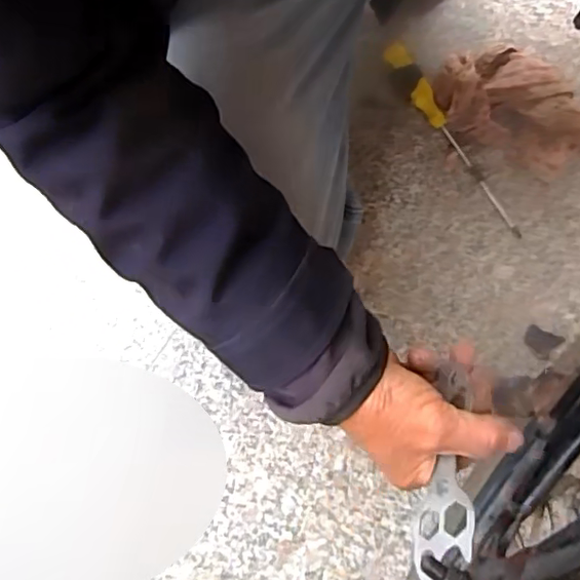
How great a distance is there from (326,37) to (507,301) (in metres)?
0.350

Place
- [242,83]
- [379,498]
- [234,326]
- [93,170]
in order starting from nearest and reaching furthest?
[93,170], [234,326], [242,83], [379,498]

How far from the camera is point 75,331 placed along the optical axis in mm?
605

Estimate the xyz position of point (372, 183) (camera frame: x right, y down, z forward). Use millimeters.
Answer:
(90, -121, 625)

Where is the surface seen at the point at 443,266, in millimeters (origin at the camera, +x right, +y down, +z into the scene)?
(164, -30, 620)

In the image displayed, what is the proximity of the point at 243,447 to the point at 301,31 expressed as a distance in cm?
40.1

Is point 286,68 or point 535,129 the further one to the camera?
point 535,129

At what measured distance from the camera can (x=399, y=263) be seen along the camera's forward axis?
62.2 centimetres

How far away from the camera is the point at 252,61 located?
40.3 cm

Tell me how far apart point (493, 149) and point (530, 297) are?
0.542 ft

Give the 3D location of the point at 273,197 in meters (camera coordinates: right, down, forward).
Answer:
(-0.010, -0.058, 0.347)

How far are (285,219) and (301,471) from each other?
335 mm

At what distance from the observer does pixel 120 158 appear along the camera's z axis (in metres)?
0.282

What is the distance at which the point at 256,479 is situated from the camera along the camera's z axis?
1.968ft

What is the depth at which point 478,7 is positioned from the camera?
637 mm

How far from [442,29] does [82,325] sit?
52.8 centimetres

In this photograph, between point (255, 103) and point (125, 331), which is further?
point (125, 331)

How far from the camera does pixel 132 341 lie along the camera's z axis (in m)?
0.610

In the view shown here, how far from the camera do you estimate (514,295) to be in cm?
62.5

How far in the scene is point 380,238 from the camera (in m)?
0.623

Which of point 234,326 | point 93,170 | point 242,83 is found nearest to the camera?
point 93,170

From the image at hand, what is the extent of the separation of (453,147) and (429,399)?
14.54 inches
